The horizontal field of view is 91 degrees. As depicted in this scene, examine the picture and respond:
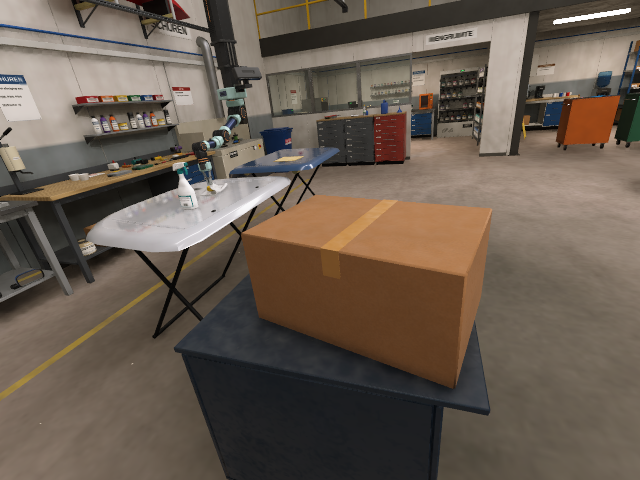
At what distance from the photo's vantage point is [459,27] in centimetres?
581.0

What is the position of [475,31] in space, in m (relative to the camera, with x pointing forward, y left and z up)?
(5.760, -2.875, 3.855)

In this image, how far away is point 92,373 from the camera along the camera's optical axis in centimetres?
191.4

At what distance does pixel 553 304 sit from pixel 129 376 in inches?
107.48

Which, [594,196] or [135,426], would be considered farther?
[594,196]

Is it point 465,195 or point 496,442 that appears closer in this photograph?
point 496,442

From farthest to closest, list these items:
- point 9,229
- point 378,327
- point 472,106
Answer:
point 472,106
point 9,229
point 378,327

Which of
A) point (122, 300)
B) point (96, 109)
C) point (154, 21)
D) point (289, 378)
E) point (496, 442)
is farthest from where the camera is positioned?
point (154, 21)

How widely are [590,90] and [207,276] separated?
10.931m

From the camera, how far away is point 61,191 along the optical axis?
2789 mm

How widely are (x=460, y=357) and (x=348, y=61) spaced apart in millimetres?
7192

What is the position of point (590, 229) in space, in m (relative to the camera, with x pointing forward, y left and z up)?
(3.018, -2.620, 0.102)

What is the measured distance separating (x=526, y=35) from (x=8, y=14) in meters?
7.302

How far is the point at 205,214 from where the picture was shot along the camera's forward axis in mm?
1712

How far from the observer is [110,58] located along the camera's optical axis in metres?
3.809

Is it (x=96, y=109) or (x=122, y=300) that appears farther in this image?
(x=96, y=109)

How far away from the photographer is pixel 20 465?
142.7cm

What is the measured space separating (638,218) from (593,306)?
192.6 centimetres

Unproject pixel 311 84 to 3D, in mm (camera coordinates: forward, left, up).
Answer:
(7055, 192, 3521)

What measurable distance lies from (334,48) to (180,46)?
3.220 m

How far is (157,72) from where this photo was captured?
446.1 centimetres

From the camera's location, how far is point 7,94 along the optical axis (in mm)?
2901

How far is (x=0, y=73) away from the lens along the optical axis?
285.3 centimetres
